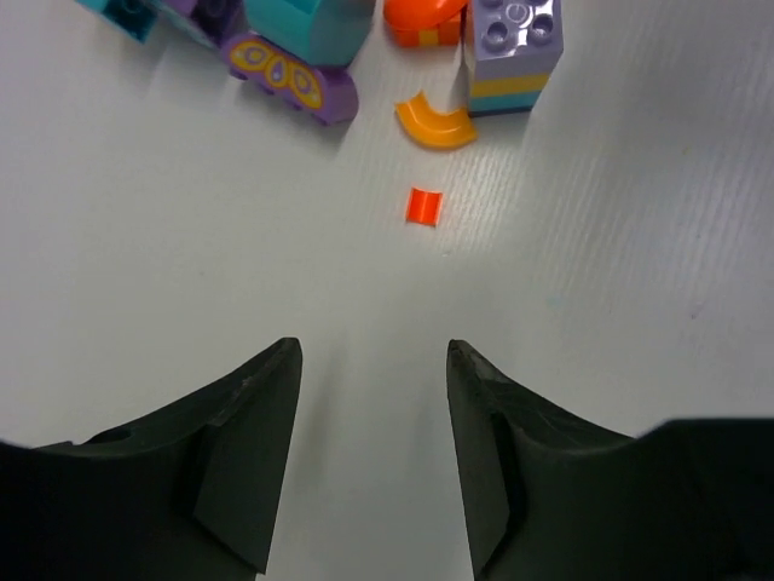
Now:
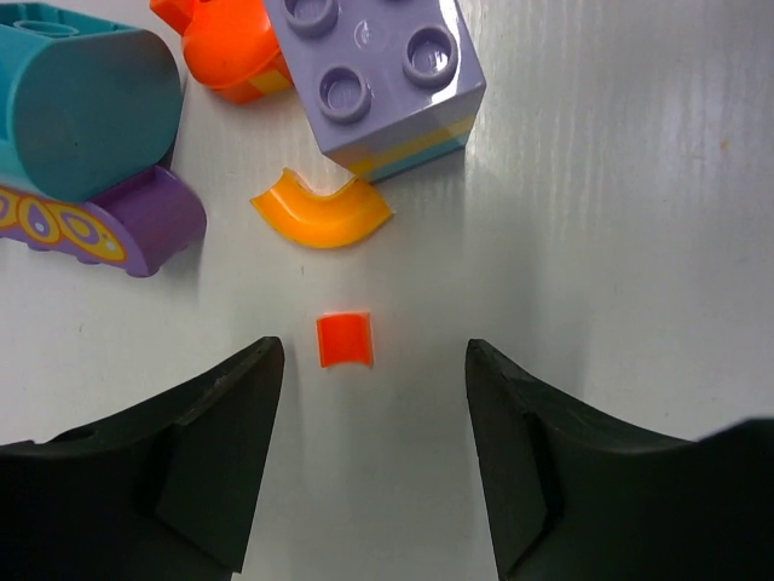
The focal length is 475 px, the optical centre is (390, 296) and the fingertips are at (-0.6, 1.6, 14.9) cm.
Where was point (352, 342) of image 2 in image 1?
[427, 210]
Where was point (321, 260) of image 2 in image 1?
[422, 154]
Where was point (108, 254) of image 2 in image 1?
[310, 103]
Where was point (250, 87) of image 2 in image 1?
[416, 37]
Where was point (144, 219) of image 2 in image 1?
[334, 93]
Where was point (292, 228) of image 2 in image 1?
[413, 127]
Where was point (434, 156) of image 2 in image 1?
[514, 108]
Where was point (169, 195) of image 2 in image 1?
[347, 87]
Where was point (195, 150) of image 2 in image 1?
[365, 68]
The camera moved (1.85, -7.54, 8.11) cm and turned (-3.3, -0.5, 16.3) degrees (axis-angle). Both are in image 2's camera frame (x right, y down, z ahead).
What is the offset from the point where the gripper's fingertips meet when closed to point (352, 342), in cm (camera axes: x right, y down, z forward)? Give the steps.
In image 1: (427, 210)
Lens distortion: small
With the camera's turn undone = (427, 210) rotated by (3.3, 0.5, -16.3) degrees = (402, 174)
Parallax in y = 174 - 342 = -168 px
Pixels from centre = 174 - 296 = -122 px
Depth = (focal length × move down - pixels from centre × move ahead) / parallax = (475 × (-7.54) - (-122) × 8.11) / (-168) = (-3581.5 - (-989.42)) / (-168) = -2592.08 / (-168) = 15.4 cm
Right of the camera = (x - centre x) × depth / focal length = (352 - 390) × 15.4 / 475 = -1.2 cm
Down from the camera = (y - centre y) × depth / focal length = (342 - 296) × 15.4 / 475 = 1.5 cm
Offset = (right, down, depth) - fingertips = (-1.2, 1.5, 15.4) - (-0.6, 1.6, 14.9) = (-0.6, -0.1, 0.5) cm
Between the fingers? yes
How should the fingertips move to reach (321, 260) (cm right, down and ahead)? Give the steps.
In image 1: (422, 154)
Lens distortion: small
With the camera's turn undone = (422, 154) rotated by (3.3, 0.5, -16.3) degrees = (381, 120)
Parallax in y = 120 - 260 = -140 px
Pixels from centre = 120 - 296 = -176 px
Depth = (focal length × move down - pixels from centre × move ahead) / parallax = (475 × (-7.54) - (-176) × 8.11) / (-140) = (-3581.5 - (-1427.36)) / (-140) = -2154.14 / (-140) = 15.4 cm
Right of the camera = (x - centre x) × depth / focal length = (321 - 390) × 15.4 / 475 = -2.2 cm
Down from the camera = (y - centre y) × depth / focal length = (260 - 296) × 15.4 / 475 = -1.2 cm
Offset = (right, down, depth) - fingertips = (-2.2, -1.2, 15.4) - (-0.6, 1.6, 14.9) = (-1.6, -2.8, 0.5) cm
Between the fingers? no
